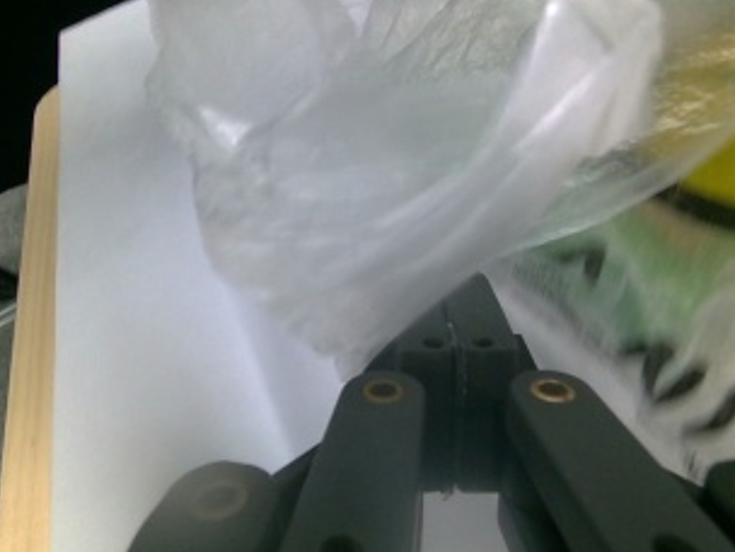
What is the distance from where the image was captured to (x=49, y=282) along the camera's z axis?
9.20 inches

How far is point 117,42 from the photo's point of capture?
0.307 metres

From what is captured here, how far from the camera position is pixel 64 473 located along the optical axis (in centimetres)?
16.0

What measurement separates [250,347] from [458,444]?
0.311 feet

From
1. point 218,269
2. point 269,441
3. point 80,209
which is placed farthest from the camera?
point 80,209

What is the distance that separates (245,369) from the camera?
6.19 inches

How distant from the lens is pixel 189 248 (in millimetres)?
194

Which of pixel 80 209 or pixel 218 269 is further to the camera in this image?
pixel 80 209

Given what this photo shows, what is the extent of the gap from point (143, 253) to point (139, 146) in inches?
2.71

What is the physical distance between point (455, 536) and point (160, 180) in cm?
18.5

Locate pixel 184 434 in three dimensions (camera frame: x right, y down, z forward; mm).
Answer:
(-52, 45, 151)

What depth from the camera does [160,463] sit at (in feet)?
0.491

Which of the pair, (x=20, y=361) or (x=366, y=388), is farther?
(x=20, y=361)

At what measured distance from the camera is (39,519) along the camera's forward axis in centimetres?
17.7

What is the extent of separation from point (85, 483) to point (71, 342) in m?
0.055

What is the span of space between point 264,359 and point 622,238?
4.04 inches

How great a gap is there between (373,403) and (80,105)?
0.922 ft

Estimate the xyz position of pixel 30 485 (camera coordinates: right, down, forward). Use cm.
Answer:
(-11.7, 7.3, 18.6)

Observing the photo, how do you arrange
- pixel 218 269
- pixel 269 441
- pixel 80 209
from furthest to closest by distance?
pixel 80 209 > pixel 218 269 > pixel 269 441

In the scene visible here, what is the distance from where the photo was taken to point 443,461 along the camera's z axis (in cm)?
8.1

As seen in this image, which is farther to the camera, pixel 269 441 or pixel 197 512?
pixel 269 441

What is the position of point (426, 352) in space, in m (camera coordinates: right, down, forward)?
(0.009, 0.012, 0.081)

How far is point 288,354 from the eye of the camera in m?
0.156
